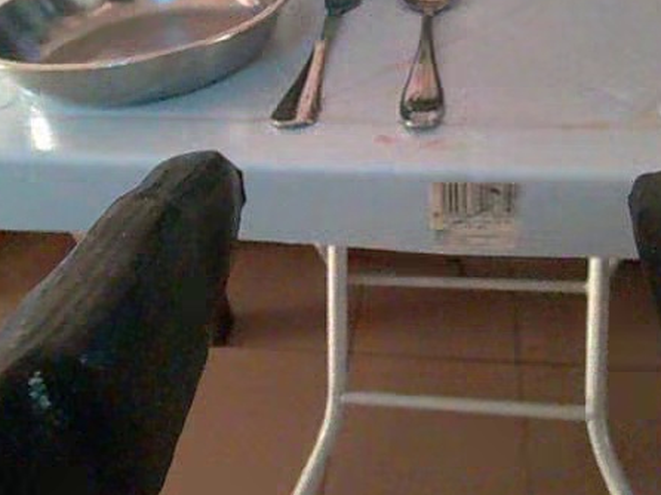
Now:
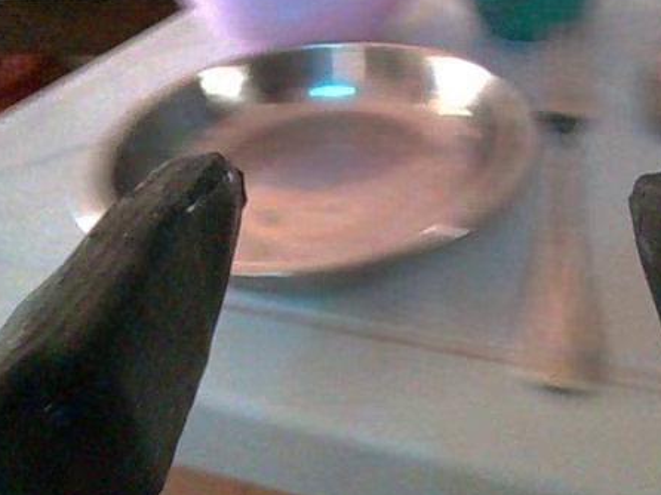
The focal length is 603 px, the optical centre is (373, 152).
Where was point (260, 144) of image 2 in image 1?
[107, 31]
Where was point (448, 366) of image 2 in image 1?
[214, 114]
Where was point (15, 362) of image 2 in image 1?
on the gripper
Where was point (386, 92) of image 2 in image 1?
out of view
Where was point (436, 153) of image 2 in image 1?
[236, 23]
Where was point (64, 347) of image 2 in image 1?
on the gripper
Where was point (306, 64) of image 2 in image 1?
out of view
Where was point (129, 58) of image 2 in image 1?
out of view
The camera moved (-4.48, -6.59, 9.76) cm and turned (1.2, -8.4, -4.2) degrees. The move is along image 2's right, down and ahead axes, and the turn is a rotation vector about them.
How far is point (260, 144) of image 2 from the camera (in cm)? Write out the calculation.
Match in image 1: (107, 31)
Lens distortion: small
Without the rotation = (107, 31) rotated by (-1.2, 8.4, 4.2) degrees = (216, 35)
Disparity in y = 35 - 144 = -109 px
Pixels from centre = 35 - 152 = -117 px
Depth = (focal length * move down - pixels from centre * move ahead) / disparity = (603 * (-6.59) - (-117) * 9.76) / (-109) = (-3973.77 - (-1141.92)) / (-109) = -2831.85 / (-109) = 26.0 cm
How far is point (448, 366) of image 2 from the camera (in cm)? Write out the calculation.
Match in image 1: (214, 114)
Lens distortion: small
Without the rotation = (214, 114) rotated by (-1.2, 8.4, 4.2) degrees = (308, 119)
Disparity in y = 119 - 366 = -247 px
Pixels from centre = 119 - 152 = -33 px
Depth = (focal length * move down - pixels from centre * move ahead) / disparity = (603 * (-6.59) - (-33) * 9.76) / (-247) = (-3973.77 - (-322.08)) / (-247) = -3651.69 / (-247) = 14.8 cm
